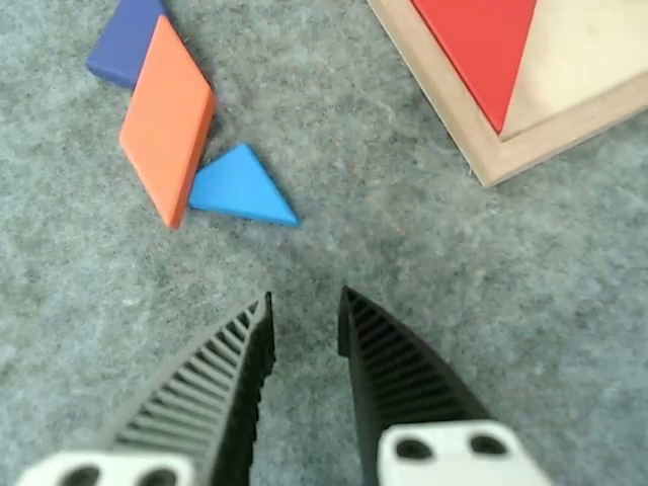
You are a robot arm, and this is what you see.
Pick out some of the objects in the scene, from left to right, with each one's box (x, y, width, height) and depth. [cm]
- dark blue block: [86, 0, 80, 90], 16.5 cm
- orange parallelogram block: [119, 16, 97, 213], 14.6 cm
- light blue triangle: [188, 144, 112, 82], 15.0 cm
- wooden puzzle tray: [369, 0, 279, 186], 16.3 cm
- red triangle: [412, 0, 124, 133], 15.9 cm

